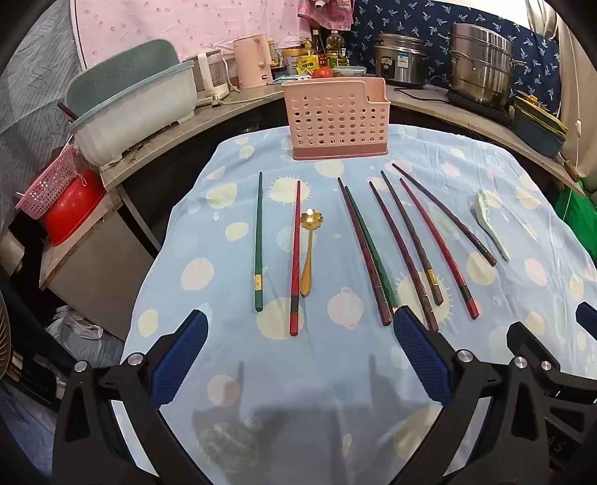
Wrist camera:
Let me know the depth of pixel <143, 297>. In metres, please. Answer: around 0.238 metres
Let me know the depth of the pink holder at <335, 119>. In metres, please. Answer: around 0.352 metres
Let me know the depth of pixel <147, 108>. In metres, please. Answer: around 0.435 metres
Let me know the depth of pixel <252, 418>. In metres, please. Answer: around 0.141 metres
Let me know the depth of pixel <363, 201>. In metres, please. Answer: around 0.309 metres
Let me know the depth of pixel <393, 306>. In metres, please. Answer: around 0.198 metres
